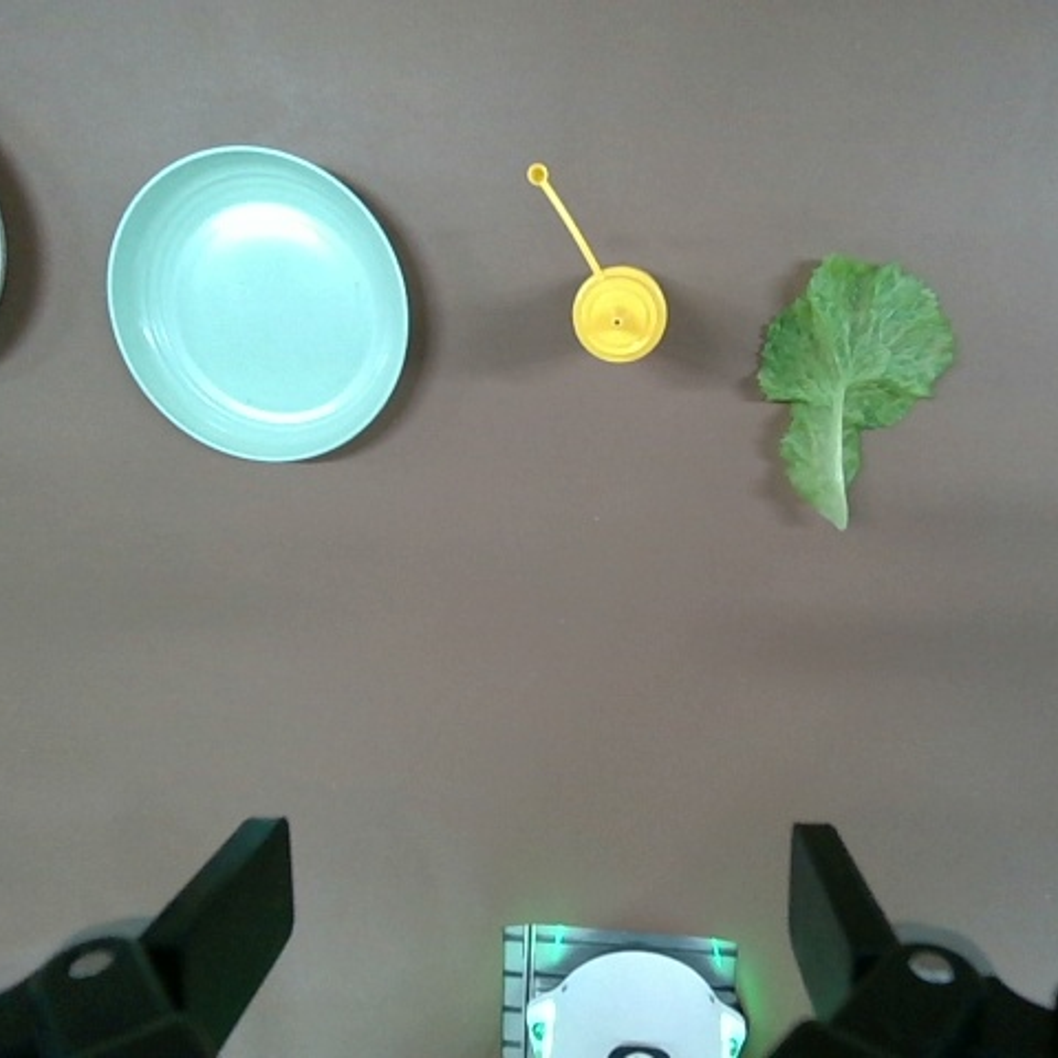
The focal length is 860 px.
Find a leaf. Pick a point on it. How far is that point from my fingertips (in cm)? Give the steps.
Where the fingertips would meet: pixel (548, 842), depth ≈ 16.4 cm
Leaf: pixel (856, 351), depth ≈ 55.1 cm
Ahead = object depth − fingertip depth = 55.1 − 16.4 = 38.7 cm
Right of the fingertips ≈ 17.3 cm
Down from the fingertips ≈ -17.6 cm
Straight-line distance = √(ahead² + right² + down²) = √(38.7² + 17.3² + (-17.6)²) = 45.9 cm
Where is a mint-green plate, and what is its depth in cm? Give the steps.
Position in the image: (258, 298)
Edges: (257, 148), (257, 459)
Span in the image = 459 − 148 = 311 px
Actual span ≈ 20.0 cm
Distance = focal length × actual span ÷ span in the image = 860 × 20.0 ÷ 311 = 55.3 cm
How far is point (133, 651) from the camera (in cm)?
66.1
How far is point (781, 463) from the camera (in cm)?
59.1
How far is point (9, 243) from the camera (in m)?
0.574
